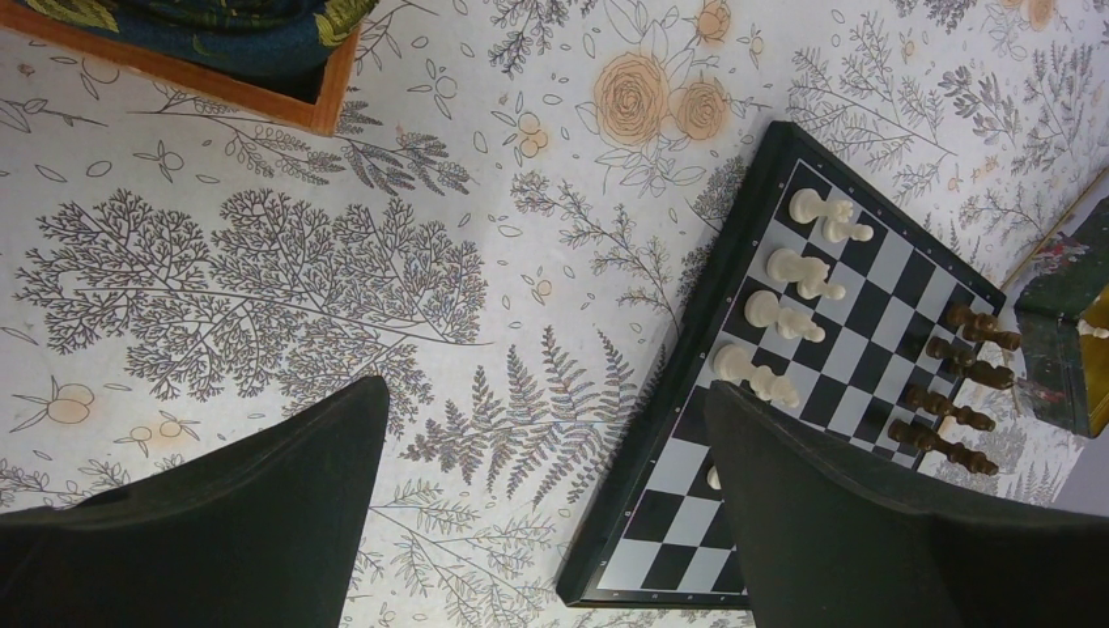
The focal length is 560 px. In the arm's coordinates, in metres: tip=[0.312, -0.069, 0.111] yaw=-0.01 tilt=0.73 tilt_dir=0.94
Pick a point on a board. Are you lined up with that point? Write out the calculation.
Board: at (653, 559)
Where the gripper would land, going straight down: (438, 299)
Offset right in the image ≈ 0.114 m
Offset up in the image ≈ -0.167 m
Image right, in the arm's axes = (cos(yaw), sin(yaw)) = (cos(-0.01), sin(-0.01)) = (1.000, -0.010)
Image up, in the arm's axes = (-sin(yaw), cos(yaw)) = (0.010, 1.000)
Move = offset right · image right + offset up · image up = 0.114 · (1.000, -0.010) + (-0.167) · (0.010, 1.000) = (0.112, -0.168) m
Target = tip + move = (0.312, -0.069) + (0.112, -0.168) = (0.424, -0.237) m
Length of the move = √(0.112² + (-0.168)²) = 0.202 m
Lined up (within 0.02 m)? 0.202 ≥ 0.02, so no
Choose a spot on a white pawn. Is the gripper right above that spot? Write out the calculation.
White pawn: at (810, 206)
Where the gripper would land, going straight down: (438, 299)
Offset right in the image ≈ 0.190 m
Offset up in the image ≈ 0.034 m
Image right, in the arm's axes = (cos(yaw), sin(yaw)) = (cos(-0.01), sin(-0.01)) = (1.000, -0.010)
Image up, in the arm's axes = (-sin(yaw), cos(yaw)) = (0.010, 1.000)
Move = offset right · image right + offset up · image up = 0.190 · (1.000, -0.010) + 0.034 · (0.010, 1.000) = (0.190, 0.032) m
Target = tip + move = (0.312, -0.069) + (0.190, 0.032) = (0.502, -0.037) m
Length of the move = √(0.190² + 0.032²) = 0.193 m
Lined up (within 0.02 m)? 0.193 ≥ 0.02, so no
